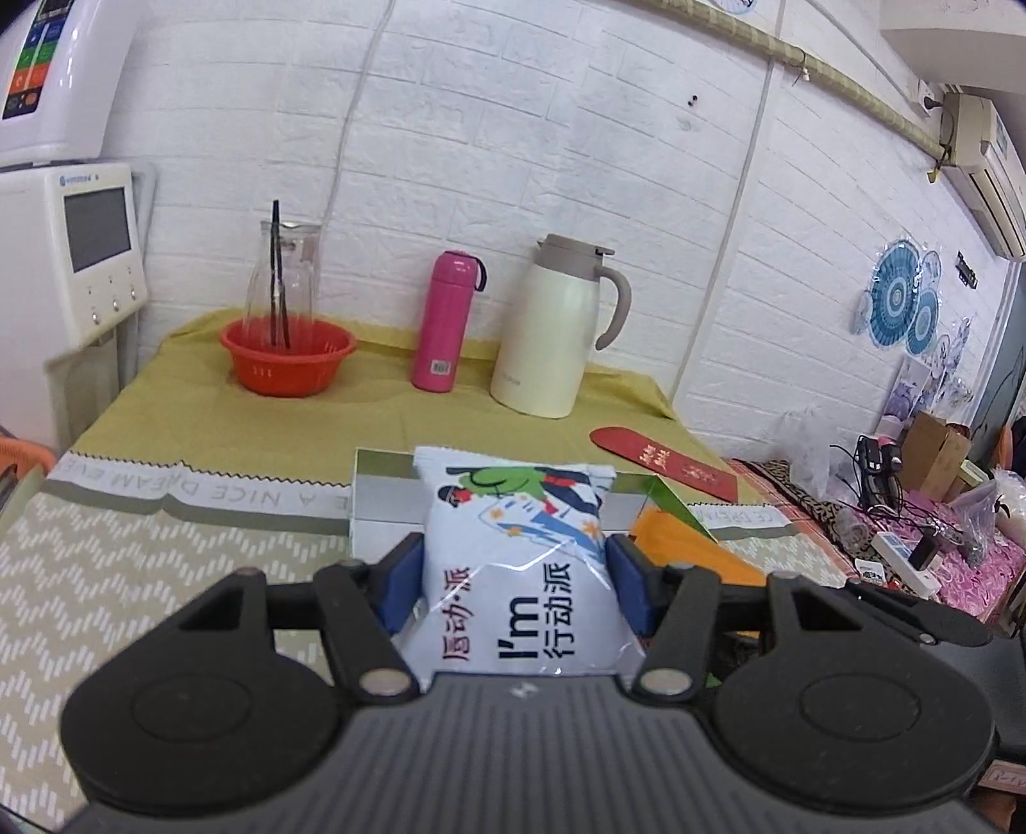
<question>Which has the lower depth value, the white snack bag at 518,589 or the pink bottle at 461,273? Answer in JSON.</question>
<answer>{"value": "white snack bag"}</answer>
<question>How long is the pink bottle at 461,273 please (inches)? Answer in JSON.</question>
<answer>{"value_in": 7.9}</answer>
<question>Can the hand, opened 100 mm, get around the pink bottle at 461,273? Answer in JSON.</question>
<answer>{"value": true}</answer>
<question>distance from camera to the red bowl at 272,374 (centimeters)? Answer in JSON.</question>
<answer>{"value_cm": 50.0}</answer>
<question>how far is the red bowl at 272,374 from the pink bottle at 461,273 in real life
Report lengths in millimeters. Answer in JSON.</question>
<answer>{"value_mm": 281}</answer>
